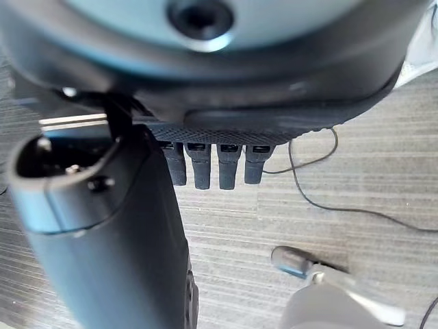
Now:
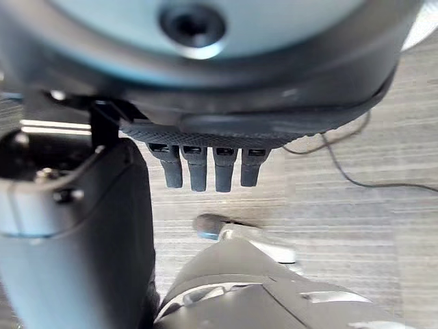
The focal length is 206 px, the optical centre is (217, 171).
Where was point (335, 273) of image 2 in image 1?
[291, 287]
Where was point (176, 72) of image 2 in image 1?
moved
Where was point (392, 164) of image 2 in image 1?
[352, 191]
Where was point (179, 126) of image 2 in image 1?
on the gripper
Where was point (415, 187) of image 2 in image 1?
[372, 215]
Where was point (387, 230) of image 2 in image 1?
[342, 252]
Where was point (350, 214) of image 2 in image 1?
[309, 233]
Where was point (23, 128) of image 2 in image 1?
moved
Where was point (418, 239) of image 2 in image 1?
[371, 265]
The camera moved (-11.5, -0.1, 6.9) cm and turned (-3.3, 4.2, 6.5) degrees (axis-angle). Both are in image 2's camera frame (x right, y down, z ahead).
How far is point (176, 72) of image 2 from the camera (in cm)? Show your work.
Same point in image 1: it moved, so can't triangulate
Estimated depth ≈ 4.7 cm
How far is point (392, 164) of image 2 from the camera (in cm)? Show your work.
Same point in image 1: (352, 191)
Lens distortion: small
Corrected for the turn = (352, 191) rotated by (3.3, -4.2, -6.5) degrees = (332, 165)
Parallax in x = 332 - 392 = -60 px
Pixels from centre = 332 - 217 = 115 px
Depth = (focal length · move right - pixels from centre · move ahead) / parallax = (206 · (-11.5) - 115 · 6.9) / (-60) = (-2369 - 793.5) / (-60) = -3162.5 / (-60) = 52.7 cm
